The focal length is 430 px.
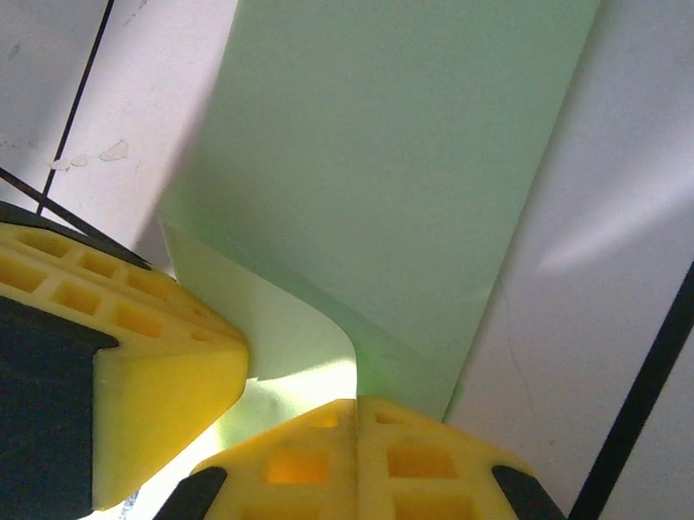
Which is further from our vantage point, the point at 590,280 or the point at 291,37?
the point at 291,37

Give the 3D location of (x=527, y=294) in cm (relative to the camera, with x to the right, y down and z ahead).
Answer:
(3.5, 0.6, 8.3)

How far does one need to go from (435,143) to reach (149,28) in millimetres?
118

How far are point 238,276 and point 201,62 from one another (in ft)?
0.23

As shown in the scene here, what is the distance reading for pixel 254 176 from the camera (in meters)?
0.12

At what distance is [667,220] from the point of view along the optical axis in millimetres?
74

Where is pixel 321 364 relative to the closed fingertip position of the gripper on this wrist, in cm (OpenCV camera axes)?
(-0.8, -1.1, 0.9)

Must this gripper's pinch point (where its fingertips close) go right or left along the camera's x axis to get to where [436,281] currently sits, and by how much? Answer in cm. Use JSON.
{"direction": "right", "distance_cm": 1.7}

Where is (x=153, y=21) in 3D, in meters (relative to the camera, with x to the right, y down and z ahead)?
(-0.067, -0.085, 0.147)

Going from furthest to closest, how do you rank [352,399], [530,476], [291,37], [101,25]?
[101,25], [291,37], [352,399], [530,476]

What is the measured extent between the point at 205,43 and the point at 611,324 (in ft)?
0.44

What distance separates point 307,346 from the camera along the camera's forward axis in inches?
4.10

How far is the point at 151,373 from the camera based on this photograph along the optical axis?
0.262 feet

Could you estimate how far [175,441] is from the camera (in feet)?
0.30

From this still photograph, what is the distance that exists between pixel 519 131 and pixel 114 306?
91mm

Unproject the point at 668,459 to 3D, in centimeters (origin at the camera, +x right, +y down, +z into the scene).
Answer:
(5.3, 3.2, 7.0)

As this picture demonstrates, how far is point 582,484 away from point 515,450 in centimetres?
1.2

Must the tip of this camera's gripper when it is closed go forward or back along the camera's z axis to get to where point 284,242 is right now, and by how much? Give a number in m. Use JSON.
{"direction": "forward", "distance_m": 0.018}

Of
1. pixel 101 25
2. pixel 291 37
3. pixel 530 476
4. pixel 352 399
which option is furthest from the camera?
pixel 101 25

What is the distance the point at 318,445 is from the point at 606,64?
88mm

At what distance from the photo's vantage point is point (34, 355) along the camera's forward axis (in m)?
0.07

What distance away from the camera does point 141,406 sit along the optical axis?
0.08m

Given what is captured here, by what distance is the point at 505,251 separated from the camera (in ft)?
0.28

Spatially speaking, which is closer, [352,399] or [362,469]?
[362,469]

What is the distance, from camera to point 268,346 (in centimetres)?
10.9

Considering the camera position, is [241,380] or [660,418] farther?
[241,380]

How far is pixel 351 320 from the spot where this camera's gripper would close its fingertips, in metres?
0.02
